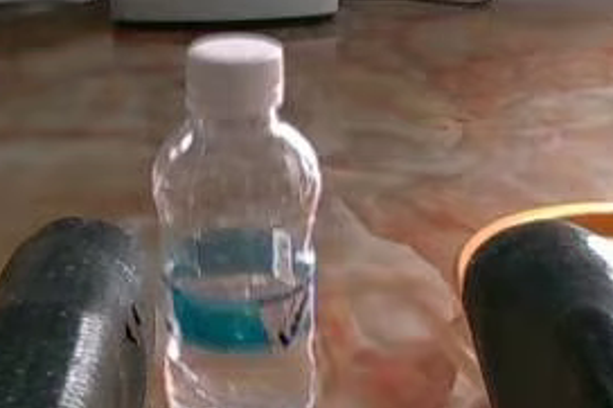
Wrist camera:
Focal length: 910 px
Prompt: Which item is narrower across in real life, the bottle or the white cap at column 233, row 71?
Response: The white cap

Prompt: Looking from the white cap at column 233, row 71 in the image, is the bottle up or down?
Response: Down

